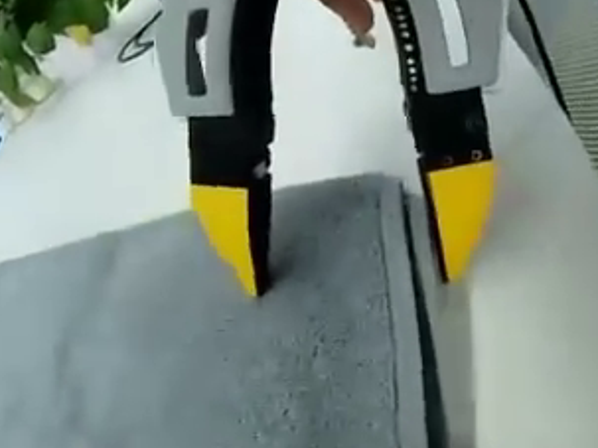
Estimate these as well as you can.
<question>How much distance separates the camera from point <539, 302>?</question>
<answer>13.3 centimetres</answer>
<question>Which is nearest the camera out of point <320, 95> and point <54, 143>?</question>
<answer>point <320, 95></answer>
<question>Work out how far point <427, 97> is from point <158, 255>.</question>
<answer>14.9 centimetres</answer>
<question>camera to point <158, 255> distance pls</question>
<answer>20.4 centimetres</answer>
